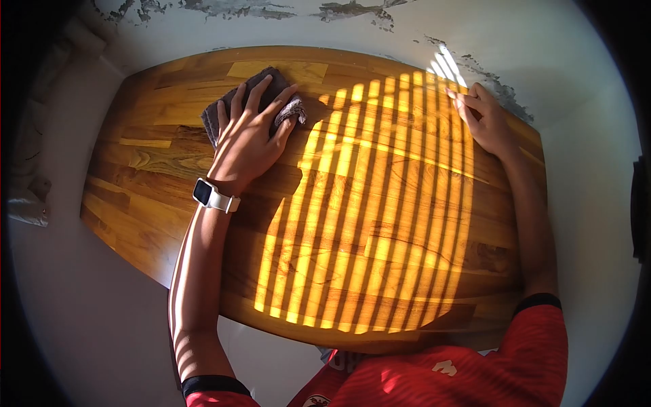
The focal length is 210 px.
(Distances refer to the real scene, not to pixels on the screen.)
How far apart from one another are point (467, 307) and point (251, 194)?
0.38 m

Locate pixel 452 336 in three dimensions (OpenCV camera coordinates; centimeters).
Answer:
(20.6, 21.0, 25.5)

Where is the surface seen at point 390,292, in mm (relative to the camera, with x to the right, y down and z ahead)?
(84, 112, 264)

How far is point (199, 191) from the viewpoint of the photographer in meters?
0.22

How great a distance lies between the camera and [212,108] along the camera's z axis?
278mm

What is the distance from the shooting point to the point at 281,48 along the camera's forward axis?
0.30 metres

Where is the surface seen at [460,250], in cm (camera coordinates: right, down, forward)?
(19.8, 6.0, 26.5)

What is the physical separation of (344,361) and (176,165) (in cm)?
44.2

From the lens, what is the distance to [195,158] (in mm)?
289

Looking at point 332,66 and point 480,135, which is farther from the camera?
point 332,66

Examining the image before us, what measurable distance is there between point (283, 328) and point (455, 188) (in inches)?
12.89

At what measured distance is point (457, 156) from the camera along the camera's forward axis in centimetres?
27.9

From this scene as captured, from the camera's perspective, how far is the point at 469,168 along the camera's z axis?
27.7 centimetres

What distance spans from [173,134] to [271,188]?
24.3 centimetres

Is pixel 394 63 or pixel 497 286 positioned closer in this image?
pixel 497 286

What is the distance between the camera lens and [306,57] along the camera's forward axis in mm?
301

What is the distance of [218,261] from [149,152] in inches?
11.35

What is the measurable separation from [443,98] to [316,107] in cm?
22.4

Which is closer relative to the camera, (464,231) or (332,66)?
(464,231)

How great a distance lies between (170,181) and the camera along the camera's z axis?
288mm

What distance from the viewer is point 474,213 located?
10.66 inches
